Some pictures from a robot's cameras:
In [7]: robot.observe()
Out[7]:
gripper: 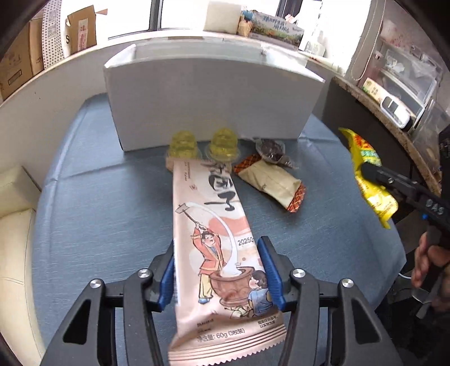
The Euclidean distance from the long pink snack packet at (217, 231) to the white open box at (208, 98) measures 150 mm.
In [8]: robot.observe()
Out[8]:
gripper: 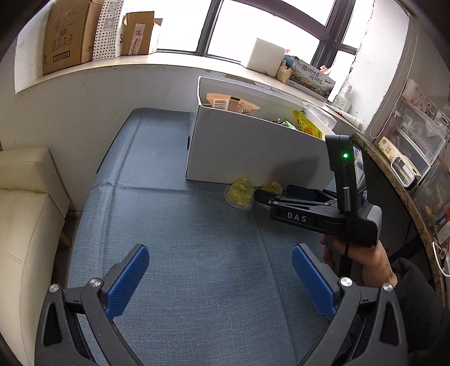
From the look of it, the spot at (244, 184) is 250 mm from the camera.
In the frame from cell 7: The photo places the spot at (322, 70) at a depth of 435 mm.
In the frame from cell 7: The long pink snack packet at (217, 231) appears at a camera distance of 113 mm.
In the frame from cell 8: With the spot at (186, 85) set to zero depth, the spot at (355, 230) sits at -253 mm.
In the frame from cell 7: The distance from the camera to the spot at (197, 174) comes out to 153 mm.
